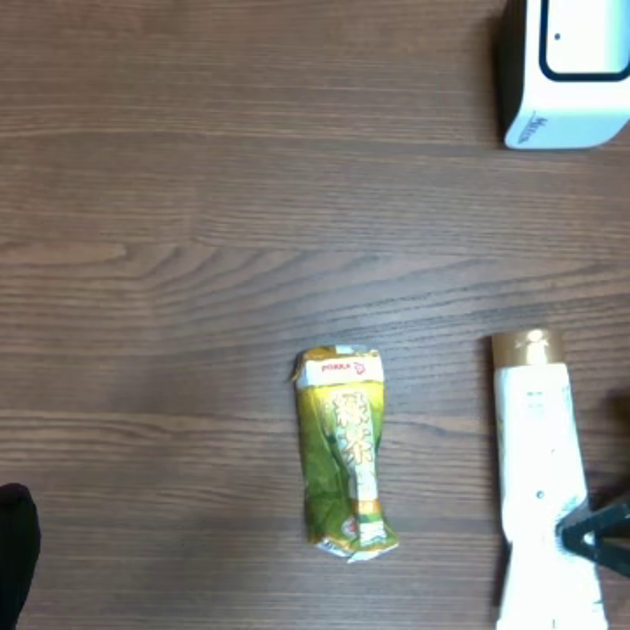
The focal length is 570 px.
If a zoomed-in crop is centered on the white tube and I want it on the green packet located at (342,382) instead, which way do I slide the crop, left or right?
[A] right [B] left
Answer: [B]
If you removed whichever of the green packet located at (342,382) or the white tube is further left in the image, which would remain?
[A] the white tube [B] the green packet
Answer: [A]
